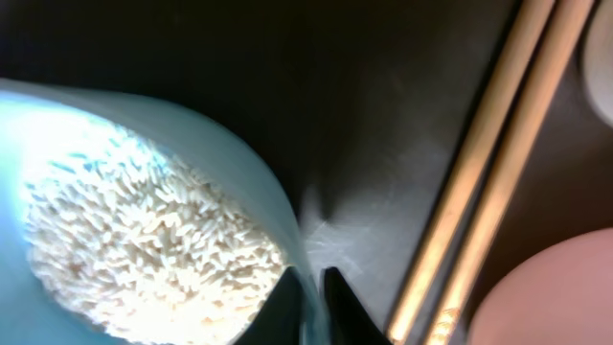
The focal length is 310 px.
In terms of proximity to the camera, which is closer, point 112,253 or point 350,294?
point 350,294

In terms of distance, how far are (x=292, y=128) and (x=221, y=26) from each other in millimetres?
35

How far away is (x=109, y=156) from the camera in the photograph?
3.68 inches

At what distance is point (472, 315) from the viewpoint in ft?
0.402

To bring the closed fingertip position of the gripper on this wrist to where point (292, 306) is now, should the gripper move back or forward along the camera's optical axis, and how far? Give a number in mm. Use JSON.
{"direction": "back", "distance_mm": 26}

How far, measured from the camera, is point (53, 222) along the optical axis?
10.1 cm

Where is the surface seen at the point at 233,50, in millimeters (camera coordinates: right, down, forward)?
(-21, -35, 88)

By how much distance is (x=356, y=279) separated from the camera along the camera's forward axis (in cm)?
12.1

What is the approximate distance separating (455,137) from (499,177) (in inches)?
0.72

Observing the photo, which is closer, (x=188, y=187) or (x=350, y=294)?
(x=350, y=294)

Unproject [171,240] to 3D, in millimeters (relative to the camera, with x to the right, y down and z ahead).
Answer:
(-45, 22, 101)

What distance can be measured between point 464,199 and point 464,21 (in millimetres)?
52

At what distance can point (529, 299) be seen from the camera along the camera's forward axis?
0.104 m

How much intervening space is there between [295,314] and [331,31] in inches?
2.87

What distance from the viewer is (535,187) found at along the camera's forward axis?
0.335 ft

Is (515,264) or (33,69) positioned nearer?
(33,69)

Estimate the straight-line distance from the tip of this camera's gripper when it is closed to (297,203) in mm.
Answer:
27

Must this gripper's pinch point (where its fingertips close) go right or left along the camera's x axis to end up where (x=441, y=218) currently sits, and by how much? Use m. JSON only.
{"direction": "right", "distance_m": 0.045}

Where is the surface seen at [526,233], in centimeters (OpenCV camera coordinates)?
(7.7, 2.1, 10.9)

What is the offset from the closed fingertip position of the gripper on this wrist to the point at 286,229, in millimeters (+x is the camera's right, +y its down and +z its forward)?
(-6, -15, 8)

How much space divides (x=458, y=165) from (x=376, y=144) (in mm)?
26

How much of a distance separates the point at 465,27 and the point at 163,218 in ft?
0.345

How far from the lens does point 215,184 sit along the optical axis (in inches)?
3.76

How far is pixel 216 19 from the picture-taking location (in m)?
0.085

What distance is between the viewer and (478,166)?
95 millimetres
